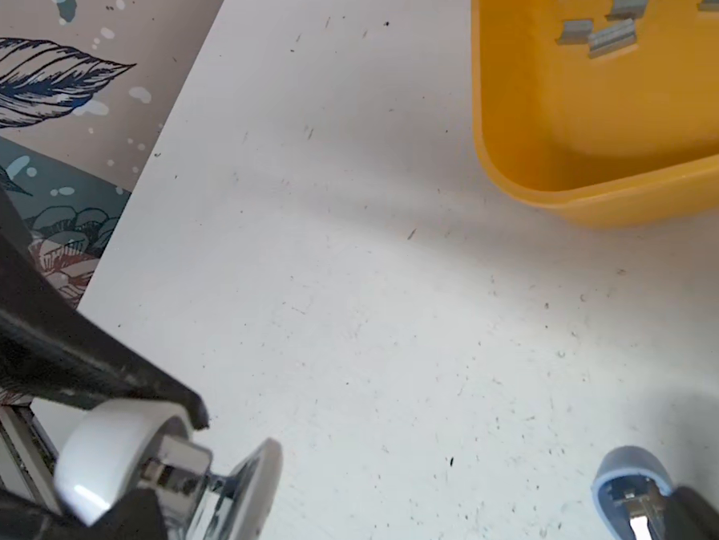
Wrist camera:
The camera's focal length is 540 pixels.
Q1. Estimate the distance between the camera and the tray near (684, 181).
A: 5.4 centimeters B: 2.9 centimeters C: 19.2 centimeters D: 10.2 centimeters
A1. C

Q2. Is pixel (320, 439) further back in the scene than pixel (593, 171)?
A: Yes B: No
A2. A

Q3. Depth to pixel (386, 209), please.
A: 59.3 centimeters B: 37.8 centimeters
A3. B

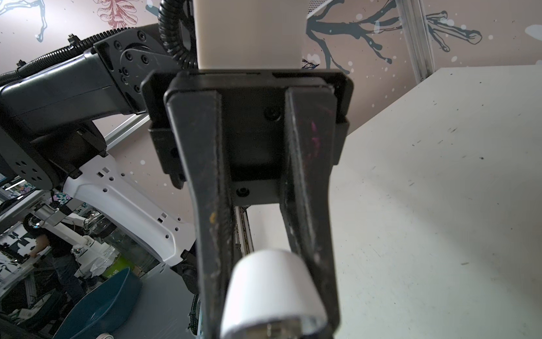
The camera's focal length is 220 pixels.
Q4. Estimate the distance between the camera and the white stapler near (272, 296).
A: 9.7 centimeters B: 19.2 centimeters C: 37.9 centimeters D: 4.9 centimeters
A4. D

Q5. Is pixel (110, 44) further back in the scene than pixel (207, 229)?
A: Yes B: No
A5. A

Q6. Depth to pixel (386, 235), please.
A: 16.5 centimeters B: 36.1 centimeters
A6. B

